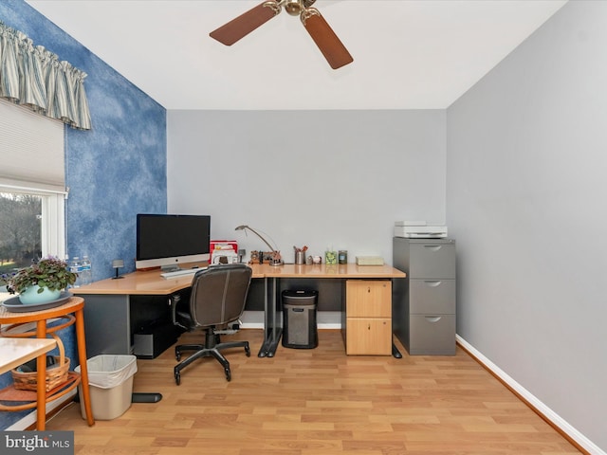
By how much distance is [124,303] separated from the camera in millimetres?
1972

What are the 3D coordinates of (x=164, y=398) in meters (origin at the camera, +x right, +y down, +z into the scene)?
(-1.00, 1.24, 2.03)

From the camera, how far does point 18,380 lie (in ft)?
5.12

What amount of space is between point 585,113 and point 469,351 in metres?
2.14

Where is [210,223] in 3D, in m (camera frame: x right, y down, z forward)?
(-1.01, -0.05, 3.02)

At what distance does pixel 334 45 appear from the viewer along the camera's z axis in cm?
160

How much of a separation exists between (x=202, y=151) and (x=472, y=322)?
3.43 metres

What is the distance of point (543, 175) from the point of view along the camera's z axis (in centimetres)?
187

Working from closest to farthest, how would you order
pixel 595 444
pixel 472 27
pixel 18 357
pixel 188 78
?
1. pixel 18 357
2. pixel 595 444
3. pixel 472 27
4. pixel 188 78

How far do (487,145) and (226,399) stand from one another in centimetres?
297

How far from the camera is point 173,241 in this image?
106 inches

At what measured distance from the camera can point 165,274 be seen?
2.47m

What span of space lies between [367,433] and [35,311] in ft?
6.46

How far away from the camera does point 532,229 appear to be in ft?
6.46

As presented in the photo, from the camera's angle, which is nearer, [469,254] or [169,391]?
[169,391]

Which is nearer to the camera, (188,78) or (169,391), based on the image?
(169,391)

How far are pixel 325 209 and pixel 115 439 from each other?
2.60 meters

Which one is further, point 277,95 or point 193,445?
point 277,95

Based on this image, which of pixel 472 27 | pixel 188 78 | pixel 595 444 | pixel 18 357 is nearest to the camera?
pixel 18 357

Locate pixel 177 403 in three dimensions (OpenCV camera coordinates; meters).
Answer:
(-0.88, 1.24, 1.98)

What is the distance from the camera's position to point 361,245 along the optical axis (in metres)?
3.29

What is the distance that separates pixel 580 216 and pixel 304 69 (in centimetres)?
220

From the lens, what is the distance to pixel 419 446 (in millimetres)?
1595
